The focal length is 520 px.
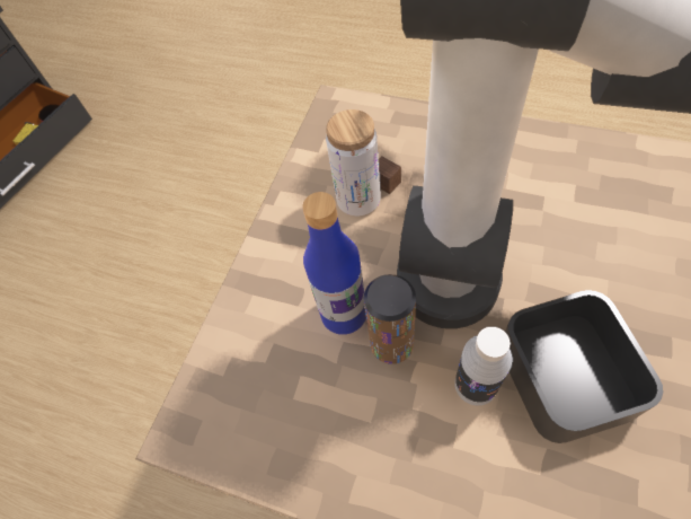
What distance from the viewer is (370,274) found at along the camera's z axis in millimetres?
689

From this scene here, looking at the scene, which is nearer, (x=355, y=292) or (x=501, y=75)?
(x=501, y=75)

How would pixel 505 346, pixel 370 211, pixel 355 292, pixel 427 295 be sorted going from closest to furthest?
1. pixel 505 346
2. pixel 355 292
3. pixel 427 295
4. pixel 370 211

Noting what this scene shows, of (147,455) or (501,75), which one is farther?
(147,455)

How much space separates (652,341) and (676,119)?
1379 mm

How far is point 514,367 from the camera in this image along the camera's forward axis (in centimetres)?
58.1

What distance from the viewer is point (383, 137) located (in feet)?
2.663

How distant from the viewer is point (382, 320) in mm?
514

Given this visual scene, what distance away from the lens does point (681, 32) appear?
35.2 centimetres

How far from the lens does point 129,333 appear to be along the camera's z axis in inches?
57.32

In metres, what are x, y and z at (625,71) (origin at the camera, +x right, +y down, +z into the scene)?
(0.204, -0.137, 0.378)

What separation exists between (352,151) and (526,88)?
0.273 m

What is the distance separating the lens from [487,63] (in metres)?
0.349

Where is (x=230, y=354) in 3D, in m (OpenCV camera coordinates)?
(-0.144, 0.119, 0.650)

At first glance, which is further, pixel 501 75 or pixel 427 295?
pixel 427 295

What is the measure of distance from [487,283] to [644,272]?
0.813ft

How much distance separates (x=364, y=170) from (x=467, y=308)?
8.34 inches

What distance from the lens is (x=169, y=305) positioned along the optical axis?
4.888 ft

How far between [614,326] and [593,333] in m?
0.046

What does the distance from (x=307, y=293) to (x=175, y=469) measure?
258 mm

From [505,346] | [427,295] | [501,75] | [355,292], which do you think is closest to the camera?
[501,75]

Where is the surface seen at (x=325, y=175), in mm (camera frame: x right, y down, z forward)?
(-31, -127, 783)

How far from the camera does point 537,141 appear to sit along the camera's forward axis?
0.778 metres
